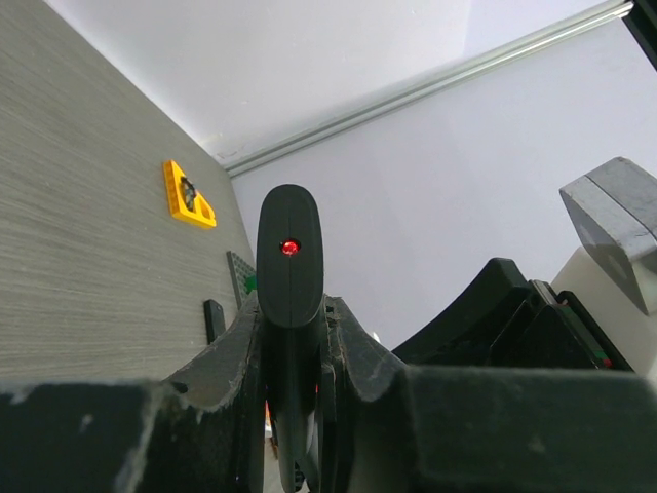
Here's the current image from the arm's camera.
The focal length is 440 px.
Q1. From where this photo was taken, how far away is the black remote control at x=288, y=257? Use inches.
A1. 3.9

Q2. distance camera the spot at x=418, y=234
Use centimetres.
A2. 94.9

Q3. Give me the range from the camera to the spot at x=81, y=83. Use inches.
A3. 20.5

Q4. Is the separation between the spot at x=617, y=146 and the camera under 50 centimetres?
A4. no

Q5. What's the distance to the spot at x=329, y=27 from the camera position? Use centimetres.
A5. 75.9

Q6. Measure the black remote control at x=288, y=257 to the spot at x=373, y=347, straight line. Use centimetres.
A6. 2.7

